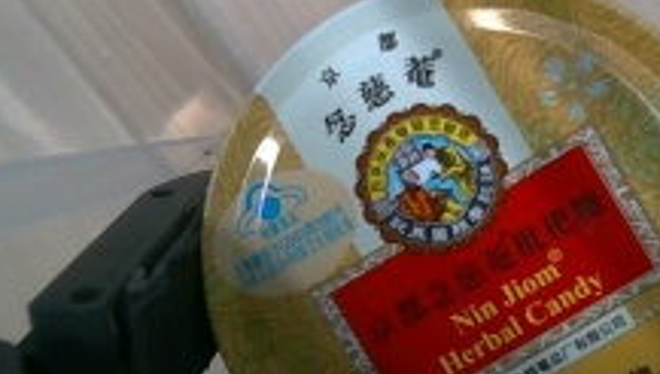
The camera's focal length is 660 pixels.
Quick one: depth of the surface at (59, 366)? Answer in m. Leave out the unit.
0.069

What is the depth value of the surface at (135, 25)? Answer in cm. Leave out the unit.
15.6

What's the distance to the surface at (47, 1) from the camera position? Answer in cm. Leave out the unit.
15.9

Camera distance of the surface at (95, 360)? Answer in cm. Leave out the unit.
6.8

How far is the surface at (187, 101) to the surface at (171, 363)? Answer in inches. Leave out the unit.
3.5

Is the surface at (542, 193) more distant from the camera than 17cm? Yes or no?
No.

